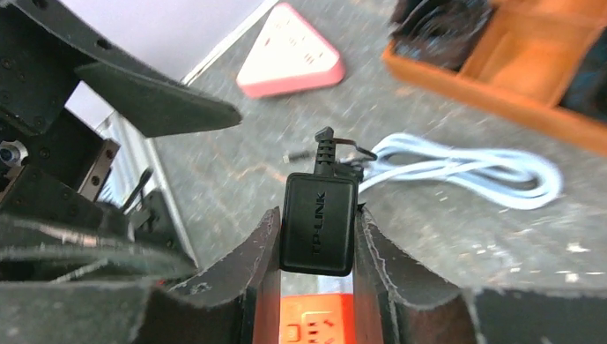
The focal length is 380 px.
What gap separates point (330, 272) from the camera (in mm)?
126

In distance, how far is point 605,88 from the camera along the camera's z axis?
28.3cm

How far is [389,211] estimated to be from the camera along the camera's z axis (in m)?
0.40

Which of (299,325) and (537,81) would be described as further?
(537,81)

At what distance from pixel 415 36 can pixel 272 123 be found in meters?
0.21

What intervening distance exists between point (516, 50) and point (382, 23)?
0.16 metres

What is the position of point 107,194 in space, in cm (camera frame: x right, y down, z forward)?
(-31.9, 3.7, 63.5)

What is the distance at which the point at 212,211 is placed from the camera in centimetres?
51.7

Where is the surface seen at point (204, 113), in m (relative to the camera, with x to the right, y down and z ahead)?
(-0.057, -0.034, 0.222)

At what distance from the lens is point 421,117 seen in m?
0.41

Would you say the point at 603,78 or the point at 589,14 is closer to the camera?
the point at 603,78

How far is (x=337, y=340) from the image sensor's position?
29.6cm

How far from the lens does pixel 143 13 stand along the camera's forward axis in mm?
588

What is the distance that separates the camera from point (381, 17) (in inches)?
18.76

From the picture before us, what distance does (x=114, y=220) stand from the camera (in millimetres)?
234

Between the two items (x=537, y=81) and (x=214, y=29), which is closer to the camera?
(x=537, y=81)

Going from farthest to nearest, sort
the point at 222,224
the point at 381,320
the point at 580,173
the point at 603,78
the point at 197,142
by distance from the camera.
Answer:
the point at 197,142
the point at 222,224
the point at 580,173
the point at 603,78
the point at 381,320

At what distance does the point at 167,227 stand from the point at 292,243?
45.0cm

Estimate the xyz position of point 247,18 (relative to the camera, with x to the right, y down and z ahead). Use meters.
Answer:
(-0.086, -0.241, 0.601)

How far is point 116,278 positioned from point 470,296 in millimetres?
178

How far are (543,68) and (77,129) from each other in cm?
39.8

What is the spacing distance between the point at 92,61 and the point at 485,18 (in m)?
0.32

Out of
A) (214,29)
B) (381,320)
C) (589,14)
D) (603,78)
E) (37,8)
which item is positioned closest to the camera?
(381,320)
